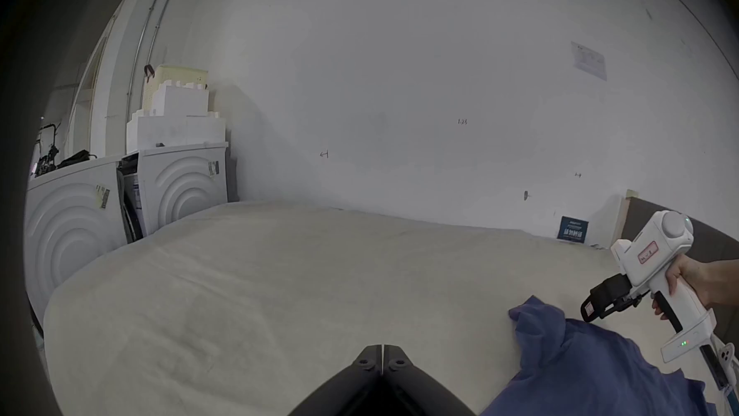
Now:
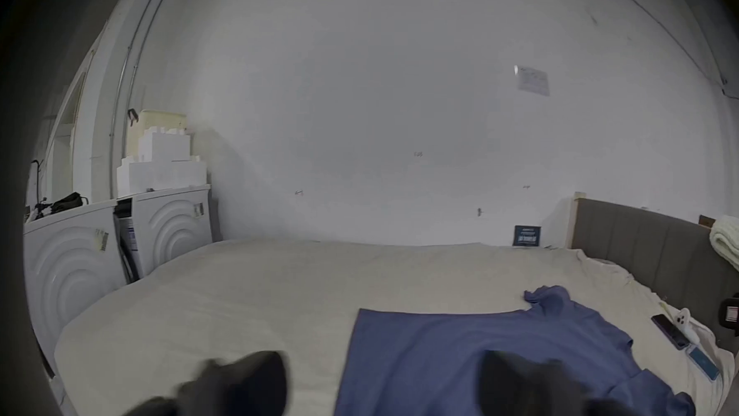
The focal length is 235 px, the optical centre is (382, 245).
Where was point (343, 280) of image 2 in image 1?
[365, 257]
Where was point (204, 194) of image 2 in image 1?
[220, 152]
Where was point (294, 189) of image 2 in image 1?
[319, 150]
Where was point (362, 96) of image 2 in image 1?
[402, 53]
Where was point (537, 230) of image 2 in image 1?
[584, 225]
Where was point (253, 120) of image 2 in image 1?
[279, 75]
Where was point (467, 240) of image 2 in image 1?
[508, 226]
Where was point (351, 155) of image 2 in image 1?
[385, 116]
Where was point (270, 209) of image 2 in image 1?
[291, 171]
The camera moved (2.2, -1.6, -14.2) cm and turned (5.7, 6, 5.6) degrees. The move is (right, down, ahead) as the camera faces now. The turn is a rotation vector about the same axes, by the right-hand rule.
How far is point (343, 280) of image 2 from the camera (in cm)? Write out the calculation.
Same point in image 1: (365, 257)
Lens distortion: small
With the camera's turn undone = (365, 257) rotated by (-5.7, -6, -5.6) degrees = (342, 284)
Disparity in y = 284 − 280 = 4 px, too small to triangulate
Estimated depth ≈ 71.7 cm
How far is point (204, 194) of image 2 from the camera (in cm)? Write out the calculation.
Same point in image 1: (220, 152)
Lens distortion: too large to triangulate
Estimated depth ≈ 112.1 cm
